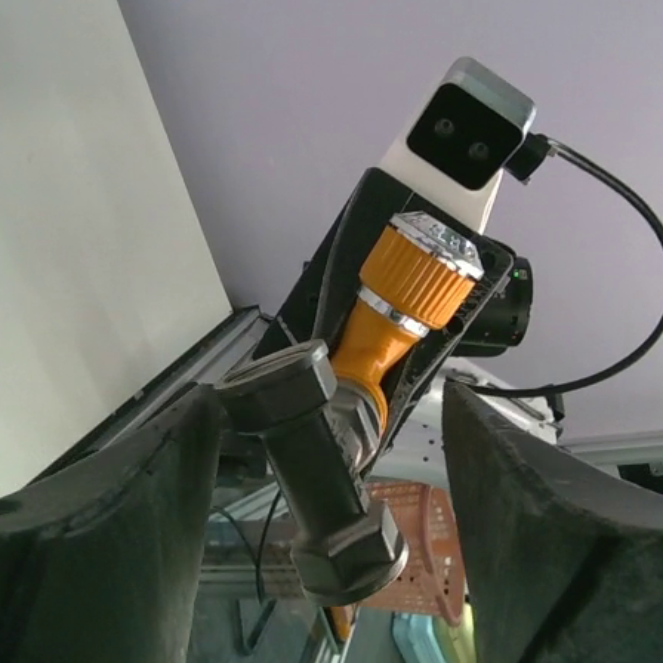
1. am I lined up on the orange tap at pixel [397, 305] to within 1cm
nope
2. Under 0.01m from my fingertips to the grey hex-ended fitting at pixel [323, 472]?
nope
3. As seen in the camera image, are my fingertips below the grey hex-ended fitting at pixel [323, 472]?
nope
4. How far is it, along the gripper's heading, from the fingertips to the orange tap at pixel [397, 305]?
5.1cm
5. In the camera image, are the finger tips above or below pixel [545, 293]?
below
